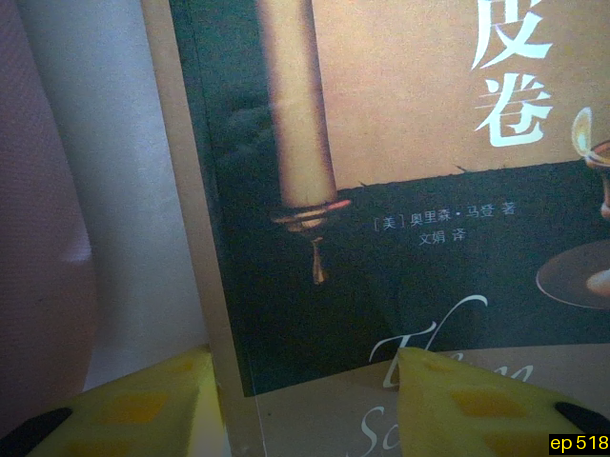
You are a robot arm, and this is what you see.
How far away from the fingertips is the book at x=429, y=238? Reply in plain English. The gap is 0.043m.
